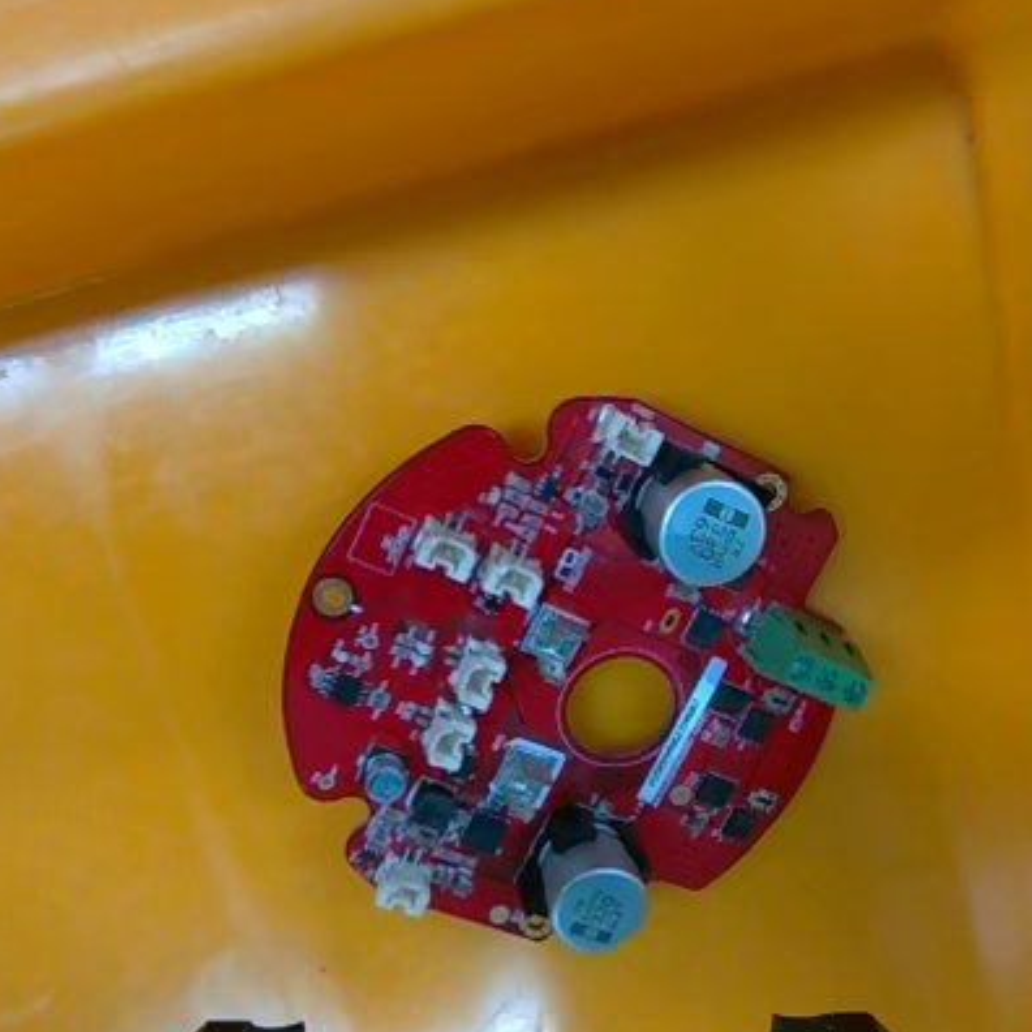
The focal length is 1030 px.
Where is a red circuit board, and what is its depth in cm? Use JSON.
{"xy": [400, 639], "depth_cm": 15.8}
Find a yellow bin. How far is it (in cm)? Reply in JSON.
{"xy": [913, 147], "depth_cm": 15.5}
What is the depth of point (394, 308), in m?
0.16
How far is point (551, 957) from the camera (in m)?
0.19
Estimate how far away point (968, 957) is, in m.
0.19
